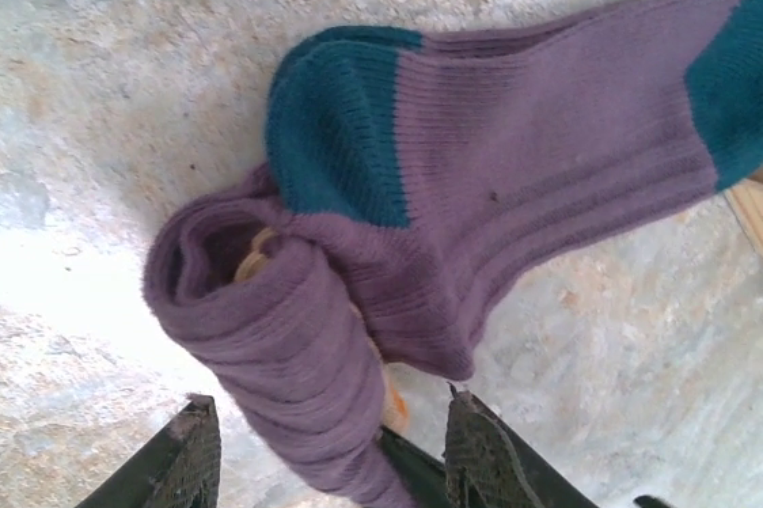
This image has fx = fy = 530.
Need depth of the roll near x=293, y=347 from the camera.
I'd say 11.6 centimetres.
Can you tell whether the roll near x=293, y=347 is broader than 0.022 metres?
Yes
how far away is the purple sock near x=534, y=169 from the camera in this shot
Close to 16.4 centimetres.
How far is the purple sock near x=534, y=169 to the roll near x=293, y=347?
They're about 9.7 centimetres apart.
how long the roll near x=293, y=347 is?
Maybe 8.9 centimetres.
